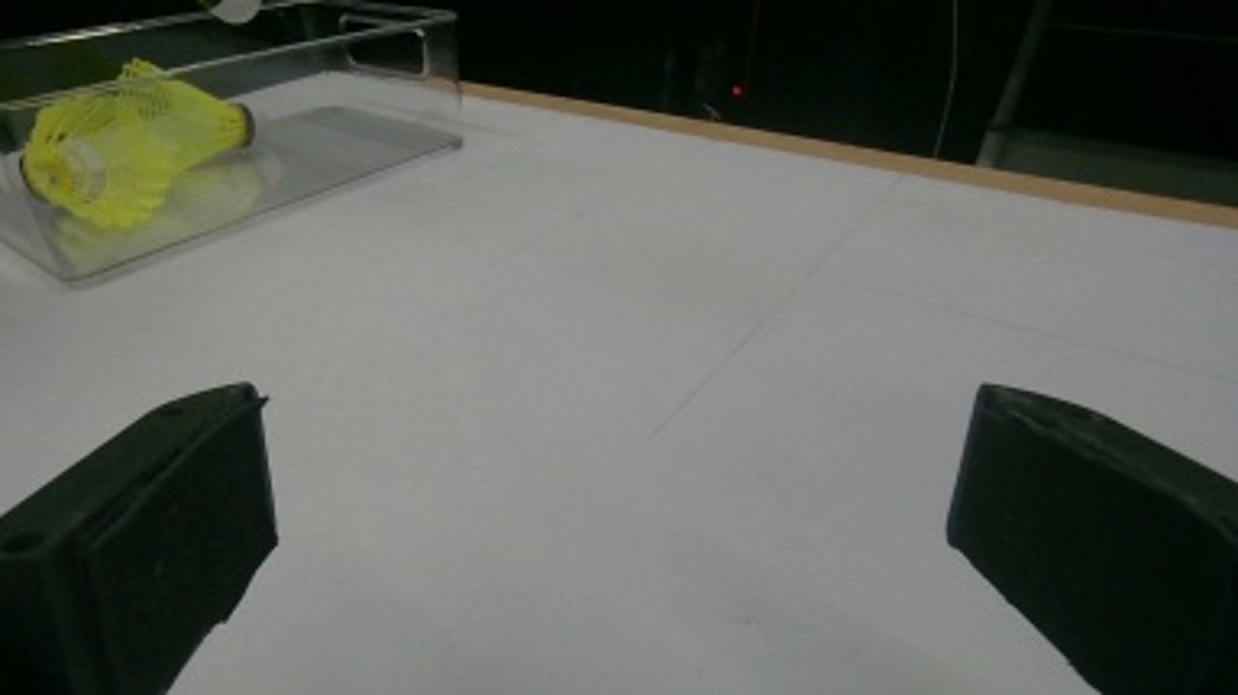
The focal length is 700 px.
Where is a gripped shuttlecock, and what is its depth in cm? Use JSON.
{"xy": [117, 137], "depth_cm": 29.4}
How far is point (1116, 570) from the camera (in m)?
0.067
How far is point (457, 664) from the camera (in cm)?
15.9
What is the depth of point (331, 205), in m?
0.379
